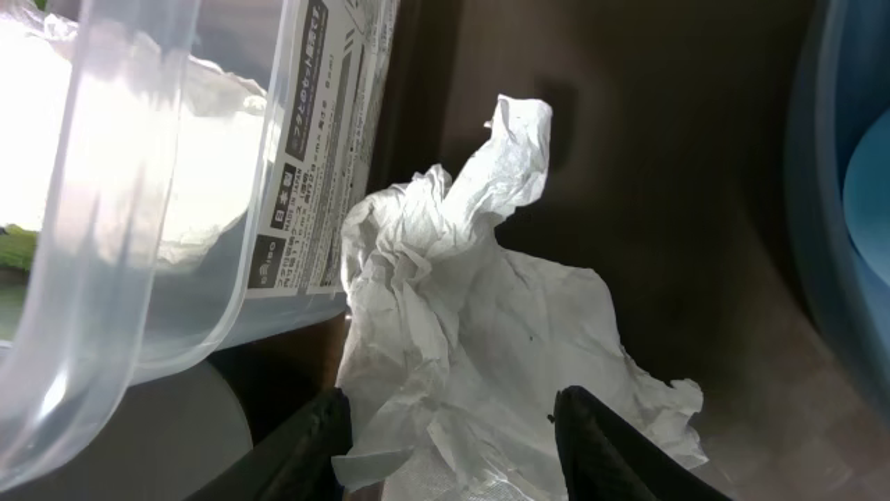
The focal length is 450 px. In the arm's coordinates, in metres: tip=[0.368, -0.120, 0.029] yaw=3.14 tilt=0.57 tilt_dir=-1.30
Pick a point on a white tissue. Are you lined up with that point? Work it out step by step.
White tissue: pixel (483, 331)
Spot straight below the gripper: (453, 398)
Offset right in the image: about 0.007 m
Offset up in the image: about 0.015 m
Image right, in the arm's axes = (cos(yaw), sin(yaw)) = (cos(3.14), sin(3.14)) = (-1.000, 0.002)
Image up, in the arm's axes = (-sin(yaw), cos(yaw)) = (-0.002, -1.000)
Move = offset right * image right + offset up * image up = 0.007 * (-1.000, 0.002) + 0.015 * (-0.002, -1.000) = (-0.007, -0.015) m
Target = tip + move = (0.368, -0.120) + (-0.007, -0.015) = (0.361, -0.135) m
Length of the move = sqrt((-0.007)^2 + (-0.015)^2) = 0.017 m
Lined up (within 0.02 m)? 0.017 < 0.02, so yes
